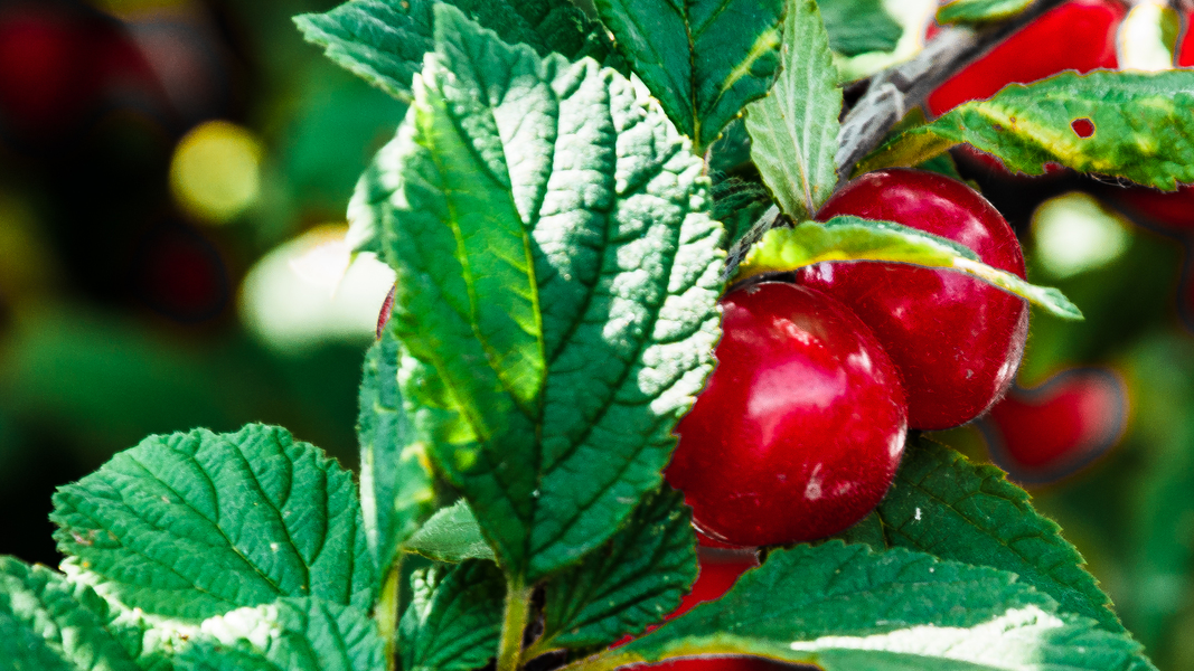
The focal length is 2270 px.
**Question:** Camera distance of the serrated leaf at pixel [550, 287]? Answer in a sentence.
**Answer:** That's 4.1 inches.

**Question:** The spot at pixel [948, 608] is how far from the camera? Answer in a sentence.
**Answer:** It's about 4.0 inches away.

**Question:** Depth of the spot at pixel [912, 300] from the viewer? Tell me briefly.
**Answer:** About 4.6 inches.

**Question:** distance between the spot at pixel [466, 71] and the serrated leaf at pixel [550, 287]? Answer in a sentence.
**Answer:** My estimate is 0.4 inches.

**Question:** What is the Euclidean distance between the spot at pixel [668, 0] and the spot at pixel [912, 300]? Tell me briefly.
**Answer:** About 0.8 inches.

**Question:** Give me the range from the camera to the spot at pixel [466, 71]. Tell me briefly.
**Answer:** Maybe 4.0 inches.

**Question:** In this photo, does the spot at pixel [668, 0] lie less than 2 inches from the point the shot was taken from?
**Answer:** no

